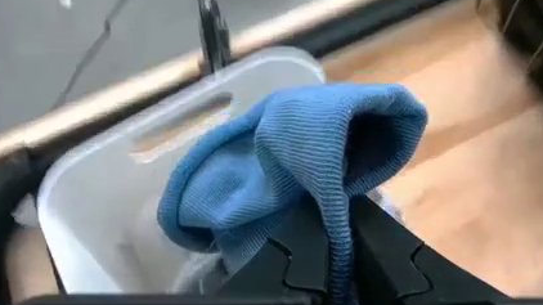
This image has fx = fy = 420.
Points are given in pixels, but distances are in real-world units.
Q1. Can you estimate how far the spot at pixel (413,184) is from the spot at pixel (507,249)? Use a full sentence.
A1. The distance separating the spot at pixel (507,249) and the spot at pixel (413,184) is roughly 2.6 inches.

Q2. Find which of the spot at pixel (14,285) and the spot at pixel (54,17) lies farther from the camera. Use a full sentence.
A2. Checking the spot at pixel (14,285) against the spot at pixel (54,17), the farther from the camera turns out to be the spot at pixel (54,17).

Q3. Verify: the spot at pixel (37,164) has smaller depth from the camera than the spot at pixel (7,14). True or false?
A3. true

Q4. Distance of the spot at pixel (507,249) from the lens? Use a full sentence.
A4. The camera sees the spot at pixel (507,249) at a depth of 9.4 inches.

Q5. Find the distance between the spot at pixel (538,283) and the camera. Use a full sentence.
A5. Along the camera's viewing axis, the spot at pixel (538,283) is 9.1 inches out.

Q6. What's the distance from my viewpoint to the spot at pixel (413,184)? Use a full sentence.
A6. Looking through the camera, the spot at pixel (413,184) is about 10.2 inches away.

